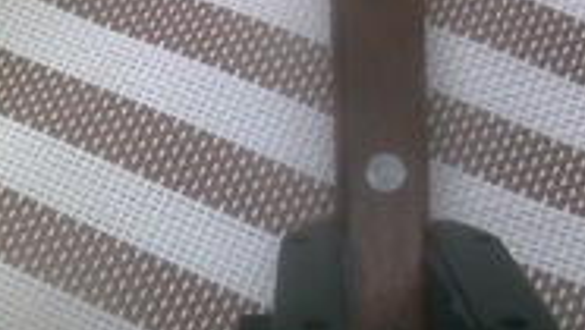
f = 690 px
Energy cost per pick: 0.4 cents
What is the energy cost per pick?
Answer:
The energy cost per pick is 0.4 cents.
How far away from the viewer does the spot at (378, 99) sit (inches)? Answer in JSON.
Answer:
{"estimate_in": 3.7}
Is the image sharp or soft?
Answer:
The image is somewhat soft and low in resolution.
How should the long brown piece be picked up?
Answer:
Grip it firmly across its narrow sides.
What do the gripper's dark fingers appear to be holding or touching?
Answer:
They appear to be on either side of a brown, wood-like bar, possibly gripping it.
